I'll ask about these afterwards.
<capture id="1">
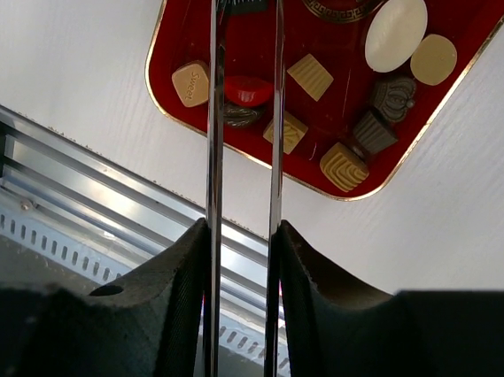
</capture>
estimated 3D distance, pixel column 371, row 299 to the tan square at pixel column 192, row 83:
18.4 cm
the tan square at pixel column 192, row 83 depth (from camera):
22.0 cm
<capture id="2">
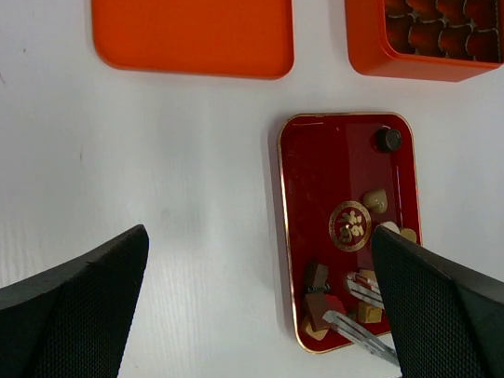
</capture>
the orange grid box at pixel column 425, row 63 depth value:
37.5 cm
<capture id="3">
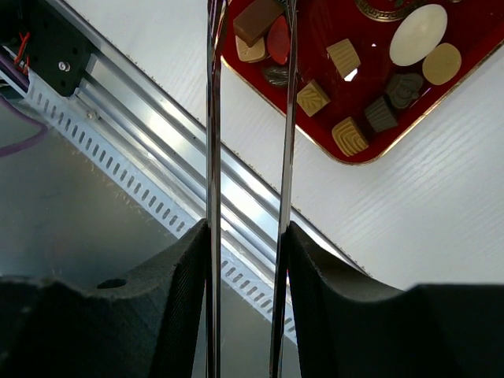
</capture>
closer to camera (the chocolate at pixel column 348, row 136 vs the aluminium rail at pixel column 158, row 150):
the chocolate
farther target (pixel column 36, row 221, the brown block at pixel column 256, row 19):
pixel column 36, row 221
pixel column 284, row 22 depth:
23.0 cm
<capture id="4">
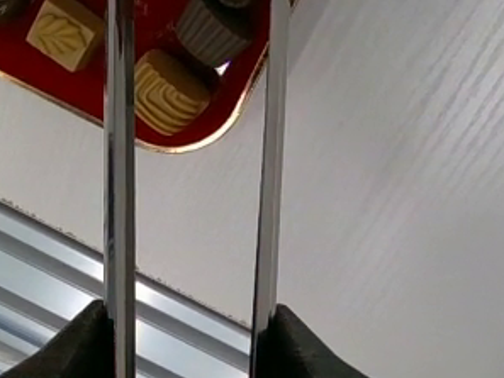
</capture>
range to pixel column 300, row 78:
25.1 cm
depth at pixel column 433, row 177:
26.1 cm
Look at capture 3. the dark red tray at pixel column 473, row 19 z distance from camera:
20.3 cm
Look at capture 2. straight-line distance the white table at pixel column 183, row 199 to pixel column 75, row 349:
24.6 cm
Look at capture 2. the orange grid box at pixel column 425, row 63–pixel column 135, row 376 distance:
41.3 cm
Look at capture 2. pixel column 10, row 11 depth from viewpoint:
29.5 cm
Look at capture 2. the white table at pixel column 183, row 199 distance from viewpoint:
33.7 cm
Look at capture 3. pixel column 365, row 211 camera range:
27.8 cm
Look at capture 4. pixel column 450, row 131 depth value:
25.3 cm
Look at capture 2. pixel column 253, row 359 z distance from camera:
35.5 cm
